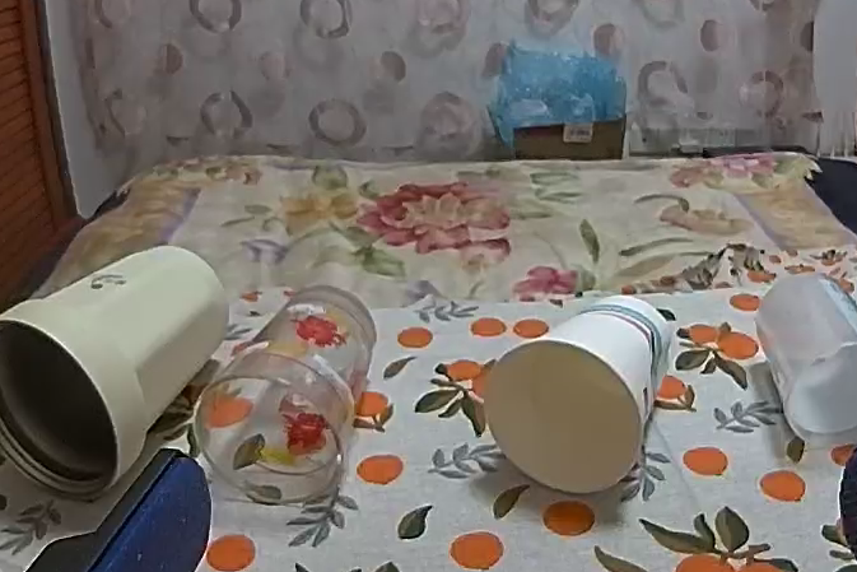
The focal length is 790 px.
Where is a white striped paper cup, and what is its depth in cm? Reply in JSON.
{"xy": [576, 394], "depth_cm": 30.8}
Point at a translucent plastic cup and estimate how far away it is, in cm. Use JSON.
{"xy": [821, 364], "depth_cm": 33.4}
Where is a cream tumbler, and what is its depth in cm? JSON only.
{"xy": [89, 371], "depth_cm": 27.6}
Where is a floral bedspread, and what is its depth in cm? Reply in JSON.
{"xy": [467, 217], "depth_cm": 132.6}
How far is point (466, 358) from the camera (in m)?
0.422
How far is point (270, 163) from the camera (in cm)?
151.7
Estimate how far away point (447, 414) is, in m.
0.377
